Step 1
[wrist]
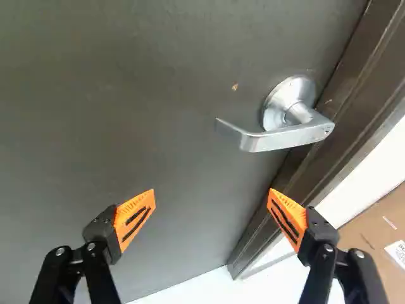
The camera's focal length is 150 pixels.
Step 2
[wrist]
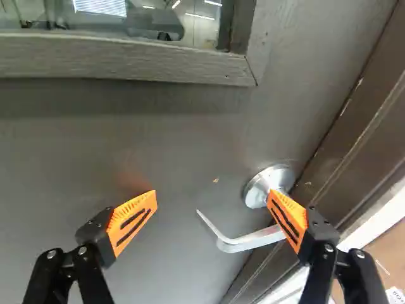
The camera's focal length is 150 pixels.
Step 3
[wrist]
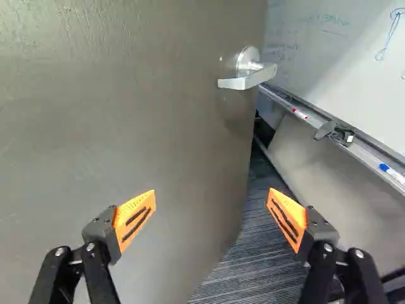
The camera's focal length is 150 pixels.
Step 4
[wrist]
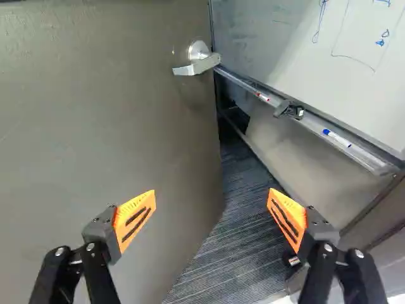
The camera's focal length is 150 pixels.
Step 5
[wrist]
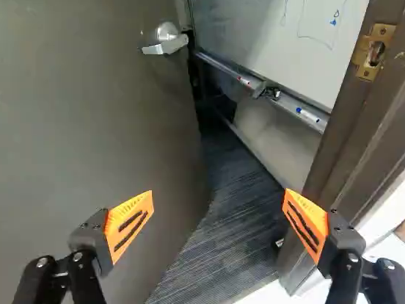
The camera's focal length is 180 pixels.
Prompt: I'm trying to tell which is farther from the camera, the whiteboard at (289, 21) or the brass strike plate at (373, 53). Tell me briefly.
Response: The whiteboard is further.

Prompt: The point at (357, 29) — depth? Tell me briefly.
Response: The depth is 47.6 centimetres.

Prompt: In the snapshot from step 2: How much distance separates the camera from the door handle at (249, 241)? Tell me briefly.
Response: About 16.1 centimetres.

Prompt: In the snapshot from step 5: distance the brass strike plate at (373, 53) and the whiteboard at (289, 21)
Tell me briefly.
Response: Estimated: 63.4 centimetres.

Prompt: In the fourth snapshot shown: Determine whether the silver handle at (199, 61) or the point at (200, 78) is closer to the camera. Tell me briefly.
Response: The silver handle at (199, 61) is closer to the camera.

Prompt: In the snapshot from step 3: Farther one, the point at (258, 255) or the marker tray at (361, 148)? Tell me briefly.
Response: The point at (258, 255).

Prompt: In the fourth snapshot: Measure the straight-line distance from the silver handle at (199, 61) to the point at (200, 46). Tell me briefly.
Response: Best guess: 6.7 centimetres.

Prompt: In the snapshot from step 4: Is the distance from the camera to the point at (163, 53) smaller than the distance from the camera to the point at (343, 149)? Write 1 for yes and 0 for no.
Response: 1

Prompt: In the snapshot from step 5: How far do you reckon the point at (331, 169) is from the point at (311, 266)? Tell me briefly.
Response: approx 39.5 centimetres

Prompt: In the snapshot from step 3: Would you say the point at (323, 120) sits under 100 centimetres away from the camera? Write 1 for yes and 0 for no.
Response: 1

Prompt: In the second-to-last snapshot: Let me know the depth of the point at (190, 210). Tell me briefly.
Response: Somewhere near 71.4 centimetres.

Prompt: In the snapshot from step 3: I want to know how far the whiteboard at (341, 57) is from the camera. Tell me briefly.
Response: The depth is 62.5 centimetres.

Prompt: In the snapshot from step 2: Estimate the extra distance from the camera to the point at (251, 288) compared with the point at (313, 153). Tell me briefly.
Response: 22.2 centimetres behind.

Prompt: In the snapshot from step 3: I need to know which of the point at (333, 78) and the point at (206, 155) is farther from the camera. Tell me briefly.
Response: The point at (333, 78), by depth.

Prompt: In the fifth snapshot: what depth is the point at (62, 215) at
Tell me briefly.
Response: It's about 42.9 centimetres away.

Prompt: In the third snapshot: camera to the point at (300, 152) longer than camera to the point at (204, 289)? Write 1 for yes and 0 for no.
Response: 1

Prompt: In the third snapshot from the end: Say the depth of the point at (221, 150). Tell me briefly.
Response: I'd estimate 43.9 centimetres.

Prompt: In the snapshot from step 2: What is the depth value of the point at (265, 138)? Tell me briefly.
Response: It's 17.6 centimetres away.

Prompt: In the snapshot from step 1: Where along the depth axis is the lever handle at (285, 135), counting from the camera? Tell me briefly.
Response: The depth is 16.3 centimetres.

